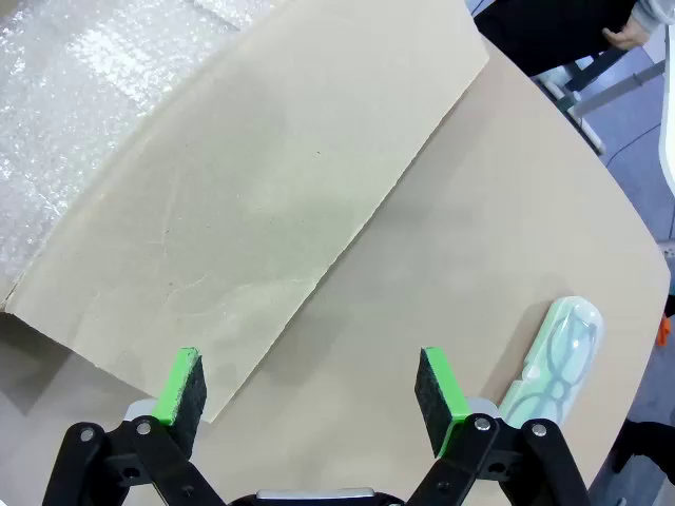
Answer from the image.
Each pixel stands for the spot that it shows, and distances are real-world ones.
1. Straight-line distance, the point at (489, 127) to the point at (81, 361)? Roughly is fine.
14 inches
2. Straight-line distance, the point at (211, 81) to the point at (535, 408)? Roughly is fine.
12 inches
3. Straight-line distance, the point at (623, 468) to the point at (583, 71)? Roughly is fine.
85 inches
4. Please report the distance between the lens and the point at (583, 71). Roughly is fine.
57 inches
